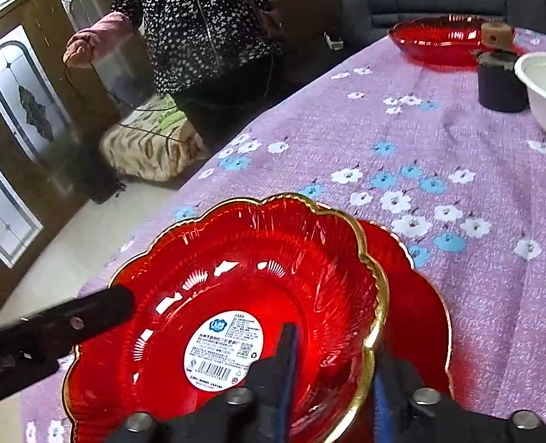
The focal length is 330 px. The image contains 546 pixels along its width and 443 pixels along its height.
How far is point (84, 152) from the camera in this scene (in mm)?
2483

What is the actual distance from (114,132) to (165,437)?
8.821 feet

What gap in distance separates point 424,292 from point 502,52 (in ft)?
1.002

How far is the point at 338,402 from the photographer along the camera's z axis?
89 mm

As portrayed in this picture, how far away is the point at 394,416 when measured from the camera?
6.6cm

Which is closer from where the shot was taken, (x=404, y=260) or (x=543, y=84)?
(x=404, y=260)

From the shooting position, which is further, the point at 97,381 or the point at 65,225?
the point at 65,225

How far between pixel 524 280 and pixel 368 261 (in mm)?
115

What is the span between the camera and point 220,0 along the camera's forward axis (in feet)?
2.456

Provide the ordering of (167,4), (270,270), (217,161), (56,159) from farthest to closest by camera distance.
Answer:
(56,159)
(167,4)
(217,161)
(270,270)

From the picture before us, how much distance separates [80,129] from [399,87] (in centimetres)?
296.4

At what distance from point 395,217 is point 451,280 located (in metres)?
0.067

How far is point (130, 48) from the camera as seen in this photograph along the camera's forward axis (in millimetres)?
2682

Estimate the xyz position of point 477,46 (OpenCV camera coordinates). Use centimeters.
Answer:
(25.6, -24.1, 33.4)

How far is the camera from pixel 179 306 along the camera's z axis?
174 millimetres

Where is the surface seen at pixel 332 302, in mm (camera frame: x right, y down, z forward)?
(24, 33, 132)

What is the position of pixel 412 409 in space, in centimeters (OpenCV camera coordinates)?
(3.3, 4.6, 6.7)

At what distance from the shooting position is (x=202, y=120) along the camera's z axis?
107.0 centimetres

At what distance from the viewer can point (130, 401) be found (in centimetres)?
13.9

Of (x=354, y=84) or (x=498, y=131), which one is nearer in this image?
(x=498, y=131)

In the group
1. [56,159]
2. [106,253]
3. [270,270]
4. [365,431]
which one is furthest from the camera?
[56,159]

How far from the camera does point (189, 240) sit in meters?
0.188

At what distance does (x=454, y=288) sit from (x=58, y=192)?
10.243ft
